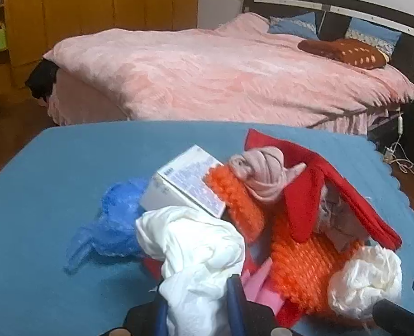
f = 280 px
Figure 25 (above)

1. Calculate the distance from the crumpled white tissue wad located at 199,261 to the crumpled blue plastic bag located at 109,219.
10.6 centimetres
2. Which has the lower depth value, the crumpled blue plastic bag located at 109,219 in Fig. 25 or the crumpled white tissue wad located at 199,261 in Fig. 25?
the crumpled white tissue wad
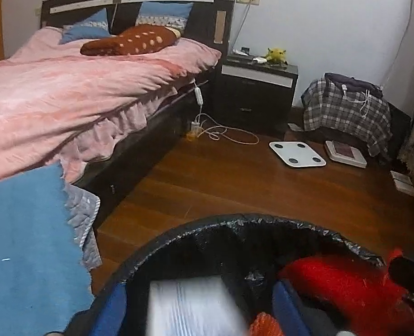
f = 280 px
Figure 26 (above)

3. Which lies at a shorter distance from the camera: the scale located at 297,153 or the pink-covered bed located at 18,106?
the pink-covered bed
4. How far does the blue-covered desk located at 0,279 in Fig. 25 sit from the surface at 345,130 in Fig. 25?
109.4 centimetres
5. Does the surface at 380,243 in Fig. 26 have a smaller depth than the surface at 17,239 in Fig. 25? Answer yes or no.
no
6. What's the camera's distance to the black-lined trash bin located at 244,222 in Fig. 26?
33.2 centimetres
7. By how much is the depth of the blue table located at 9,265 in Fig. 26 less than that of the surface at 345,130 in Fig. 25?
72.2 centimetres
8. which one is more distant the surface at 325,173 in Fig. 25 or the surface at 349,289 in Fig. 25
the surface at 325,173 in Fig. 25
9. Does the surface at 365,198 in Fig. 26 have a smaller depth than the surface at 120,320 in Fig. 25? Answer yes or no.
no
